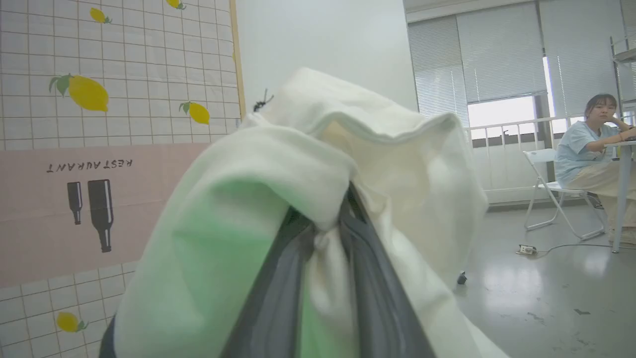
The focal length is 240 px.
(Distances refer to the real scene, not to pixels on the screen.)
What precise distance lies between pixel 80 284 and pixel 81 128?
0.308m

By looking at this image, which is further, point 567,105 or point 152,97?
point 567,105

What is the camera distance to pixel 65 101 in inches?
17.55

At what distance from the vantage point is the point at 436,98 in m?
2.794

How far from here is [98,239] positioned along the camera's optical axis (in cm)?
46.7

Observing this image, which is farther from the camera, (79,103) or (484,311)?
(484,311)

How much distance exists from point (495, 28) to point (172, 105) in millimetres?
3434

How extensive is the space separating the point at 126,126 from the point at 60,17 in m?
0.246

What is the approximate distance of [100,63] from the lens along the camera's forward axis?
1.562ft

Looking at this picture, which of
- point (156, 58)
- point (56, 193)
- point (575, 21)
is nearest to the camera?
point (56, 193)

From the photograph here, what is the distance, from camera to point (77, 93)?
45.5 centimetres

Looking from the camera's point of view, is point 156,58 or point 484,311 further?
point 484,311

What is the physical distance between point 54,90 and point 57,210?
0.769ft

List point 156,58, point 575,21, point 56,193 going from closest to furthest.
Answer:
point 56,193, point 156,58, point 575,21

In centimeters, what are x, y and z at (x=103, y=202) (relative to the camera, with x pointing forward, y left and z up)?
(47.2, 42.6, -6.6)

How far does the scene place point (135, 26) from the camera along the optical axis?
0.508m

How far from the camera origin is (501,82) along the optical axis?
2650 millimetres

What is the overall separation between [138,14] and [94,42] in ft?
0.357

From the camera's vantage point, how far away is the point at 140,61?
51.1 centimetres

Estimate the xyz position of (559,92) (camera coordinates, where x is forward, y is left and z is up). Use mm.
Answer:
(2489, -2629, 831)

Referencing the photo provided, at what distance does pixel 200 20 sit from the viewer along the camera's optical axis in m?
0.575

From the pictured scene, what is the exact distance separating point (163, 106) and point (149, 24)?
18.4cm

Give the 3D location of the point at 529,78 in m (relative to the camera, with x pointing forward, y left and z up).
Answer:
(2.574, -2.350, 1.008)
